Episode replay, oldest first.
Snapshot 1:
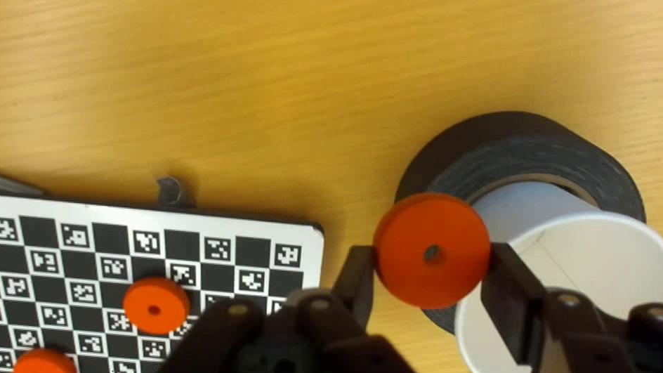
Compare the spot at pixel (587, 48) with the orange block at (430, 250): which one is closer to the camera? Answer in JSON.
{"result": "orange block at (430, 250)"}
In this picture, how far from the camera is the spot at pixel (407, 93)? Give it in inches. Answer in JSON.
{"result_in": 10.9}
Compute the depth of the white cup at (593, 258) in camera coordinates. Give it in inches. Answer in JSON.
{"result_in": 9.8}
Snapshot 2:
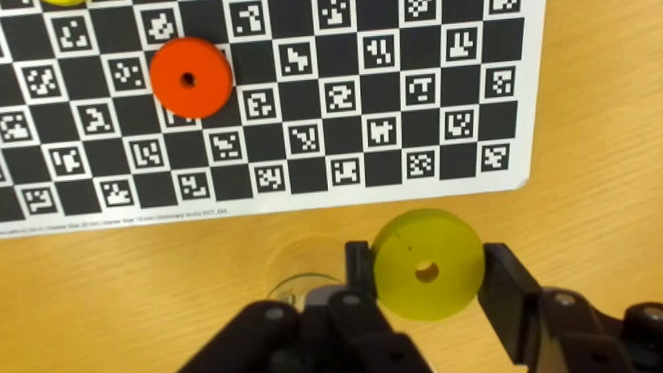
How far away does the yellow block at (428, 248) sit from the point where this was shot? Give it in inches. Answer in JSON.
{"result_in": 6.3}
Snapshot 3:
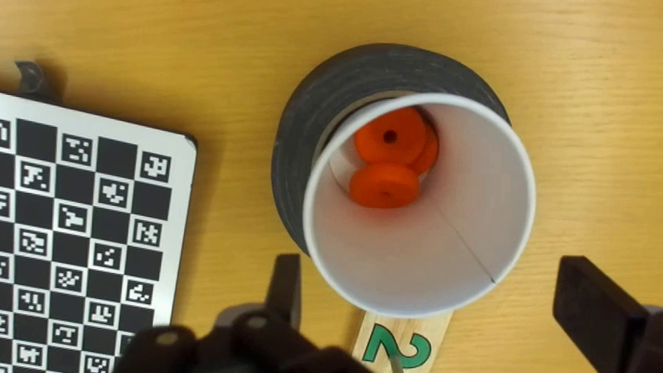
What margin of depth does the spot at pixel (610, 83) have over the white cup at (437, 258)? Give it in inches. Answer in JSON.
{"result_in": 2.4}
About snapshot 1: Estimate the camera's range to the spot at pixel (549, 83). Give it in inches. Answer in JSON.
{"result_in": 10.8}
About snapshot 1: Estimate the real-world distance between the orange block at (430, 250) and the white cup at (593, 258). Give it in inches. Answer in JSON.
{"result_in": 5.0}
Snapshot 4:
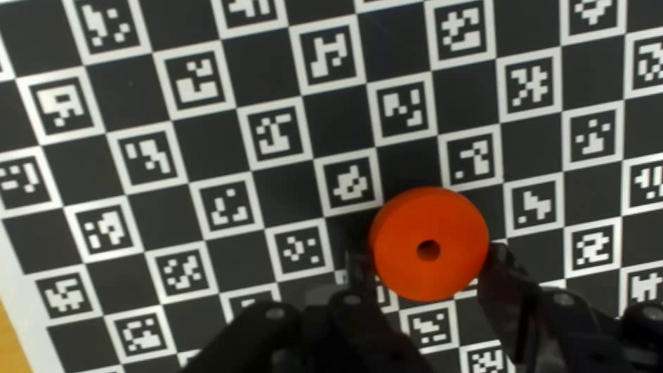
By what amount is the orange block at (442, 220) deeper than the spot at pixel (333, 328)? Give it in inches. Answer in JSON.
{"result_in": 1.5}
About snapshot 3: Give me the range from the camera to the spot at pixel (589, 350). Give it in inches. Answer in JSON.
{"result_in": 5.4}
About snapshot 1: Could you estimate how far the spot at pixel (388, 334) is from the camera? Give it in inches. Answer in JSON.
{"result_in": 13.1}
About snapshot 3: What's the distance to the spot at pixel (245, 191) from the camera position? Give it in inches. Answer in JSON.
{"result_in": 11.8}
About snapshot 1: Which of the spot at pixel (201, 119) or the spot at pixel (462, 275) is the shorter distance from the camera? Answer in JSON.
{"result": "spot at pixel (462, 275)"}
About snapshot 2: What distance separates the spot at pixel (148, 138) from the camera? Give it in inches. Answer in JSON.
{"result_in": 10.2}
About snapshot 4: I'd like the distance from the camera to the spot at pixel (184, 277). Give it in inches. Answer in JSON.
{"result_in": 6.8}
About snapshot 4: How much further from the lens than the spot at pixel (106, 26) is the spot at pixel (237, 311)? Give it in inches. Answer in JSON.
{"result_in": 1.1}
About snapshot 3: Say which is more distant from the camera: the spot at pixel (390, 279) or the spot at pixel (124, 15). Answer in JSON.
{"result": "spot at pixel (124, 15)"}
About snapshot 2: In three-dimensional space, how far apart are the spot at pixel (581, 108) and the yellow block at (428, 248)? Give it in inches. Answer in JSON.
{"result_in": 6.6}
